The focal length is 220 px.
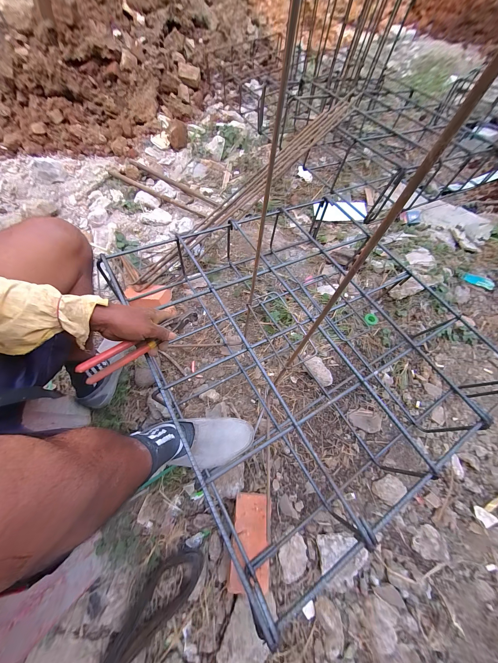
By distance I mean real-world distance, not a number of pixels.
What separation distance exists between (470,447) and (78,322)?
99.4 centimetres

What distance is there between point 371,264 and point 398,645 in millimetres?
1017

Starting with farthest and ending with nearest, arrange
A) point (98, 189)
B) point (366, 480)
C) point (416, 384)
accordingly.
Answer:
point (98, 189) → point (416, 384) → point (366, 480)

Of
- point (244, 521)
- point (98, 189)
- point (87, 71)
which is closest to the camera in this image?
point (244, 521)

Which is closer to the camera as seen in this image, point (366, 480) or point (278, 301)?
point (366, 480)

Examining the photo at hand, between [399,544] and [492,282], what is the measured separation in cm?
97.4

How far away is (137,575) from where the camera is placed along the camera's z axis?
0.51 m

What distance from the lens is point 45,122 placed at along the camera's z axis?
1103mm

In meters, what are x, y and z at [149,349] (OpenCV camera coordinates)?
(-0.190, 0.034, 0.419)

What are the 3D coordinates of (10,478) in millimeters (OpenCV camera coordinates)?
(-144, 89, 132)

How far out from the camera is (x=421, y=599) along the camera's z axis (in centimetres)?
47.8

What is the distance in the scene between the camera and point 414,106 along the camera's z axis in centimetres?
126.5

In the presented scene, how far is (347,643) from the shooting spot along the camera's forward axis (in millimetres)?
463

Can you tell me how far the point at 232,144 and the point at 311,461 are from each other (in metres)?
1.50

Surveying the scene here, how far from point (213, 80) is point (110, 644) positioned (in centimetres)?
249.2

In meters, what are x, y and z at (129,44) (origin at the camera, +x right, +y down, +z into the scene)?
(-0.641, -1.545, 1.178)

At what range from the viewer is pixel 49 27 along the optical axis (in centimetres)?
112.4

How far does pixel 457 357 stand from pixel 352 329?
0.37 m

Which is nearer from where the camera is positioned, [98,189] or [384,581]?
[384,581]

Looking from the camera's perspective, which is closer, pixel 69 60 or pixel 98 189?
pixel 98 189

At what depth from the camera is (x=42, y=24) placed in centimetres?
114.3

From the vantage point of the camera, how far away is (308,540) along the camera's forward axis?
53.6 cm

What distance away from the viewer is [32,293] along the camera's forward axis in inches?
11.94
